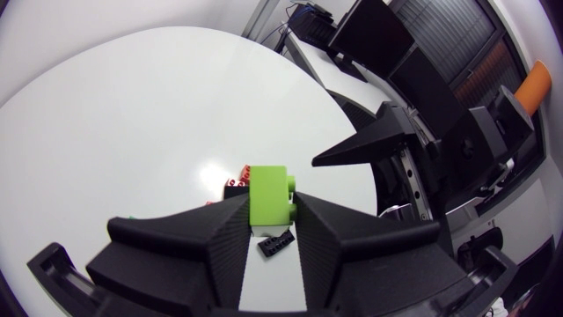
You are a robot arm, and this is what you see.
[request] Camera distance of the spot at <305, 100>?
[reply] approx. 27.1 in
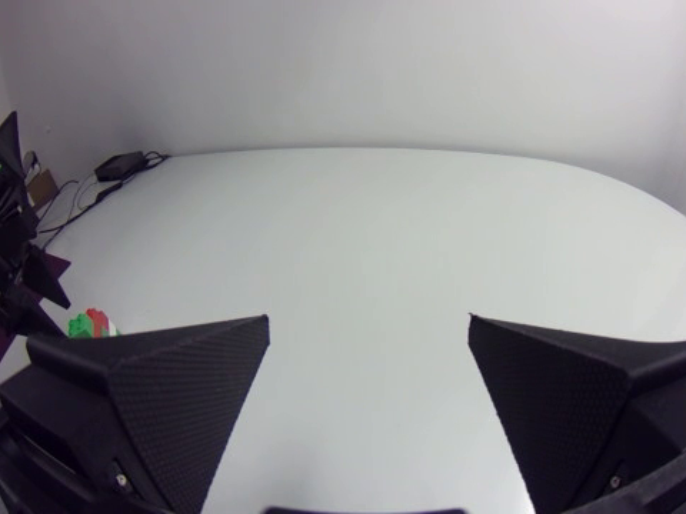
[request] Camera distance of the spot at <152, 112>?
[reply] approx. 34.8 in
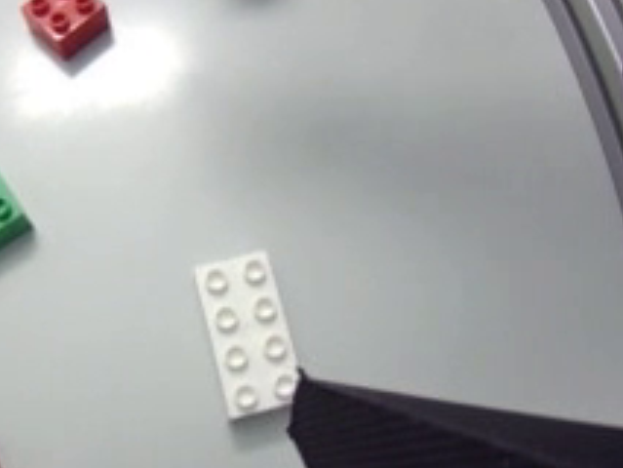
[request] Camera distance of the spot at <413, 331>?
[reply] approx. 11.6 in
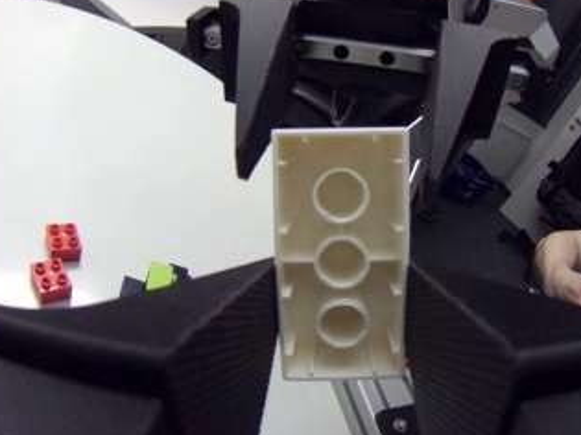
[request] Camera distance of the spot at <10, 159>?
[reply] approx. 15.7 in
